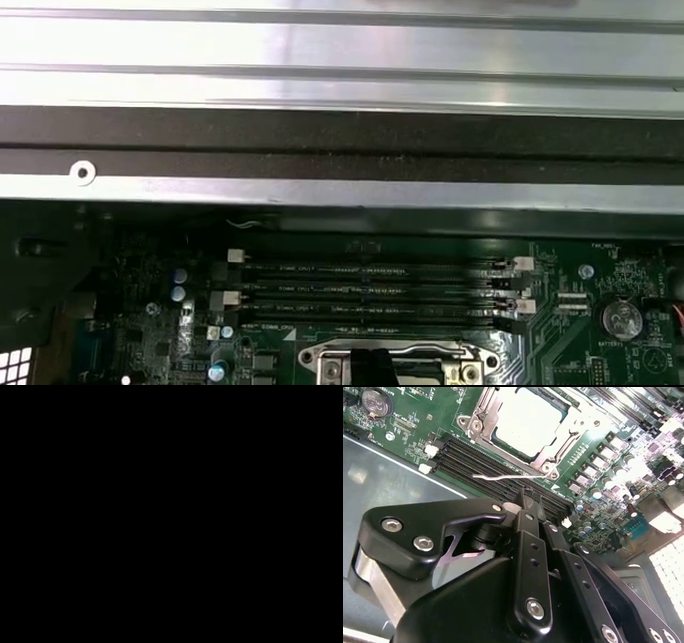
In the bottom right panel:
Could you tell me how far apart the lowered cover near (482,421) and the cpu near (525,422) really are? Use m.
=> About 0.034m
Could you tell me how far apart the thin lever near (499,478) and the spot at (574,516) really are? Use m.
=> About 0.081m
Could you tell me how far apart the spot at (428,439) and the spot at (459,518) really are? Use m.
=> About 0.132m
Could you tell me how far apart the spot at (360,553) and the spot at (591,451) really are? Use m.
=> About 0.180m
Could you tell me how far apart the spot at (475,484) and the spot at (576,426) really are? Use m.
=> About 0.106m
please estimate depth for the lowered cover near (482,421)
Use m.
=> About 0.175m
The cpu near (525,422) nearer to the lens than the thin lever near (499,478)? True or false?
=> True
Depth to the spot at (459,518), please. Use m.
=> About 0.094m
